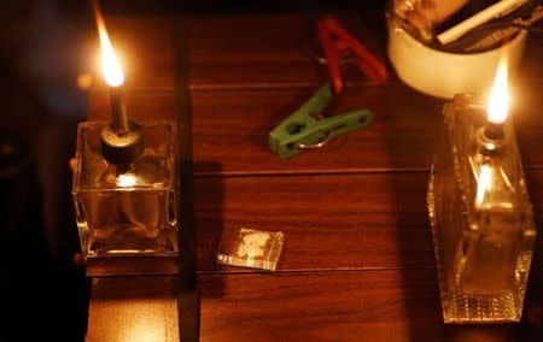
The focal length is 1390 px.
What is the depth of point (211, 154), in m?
0.929
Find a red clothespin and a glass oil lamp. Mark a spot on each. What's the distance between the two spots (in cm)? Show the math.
Red clothespin: pixel (342, 46), depth ≈ 99.3 cm
Glass oil lamp: pixel (480, 212), depth ≈ 80.7 cm
Difference across the image ≈ 13.4 cm
Depth difference = 99.3 - 80.7 = 18.6 cm
Distance = √(difference across the image² + depth difference²) = √(13.4² + 18.6²) = 22.9 cm
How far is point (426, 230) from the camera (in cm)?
88.8
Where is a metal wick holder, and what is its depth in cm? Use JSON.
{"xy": [121, 135], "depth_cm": 83.5}
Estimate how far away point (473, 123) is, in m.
0.856
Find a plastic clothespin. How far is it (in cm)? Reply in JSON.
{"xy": [314, 125], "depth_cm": 92.7}
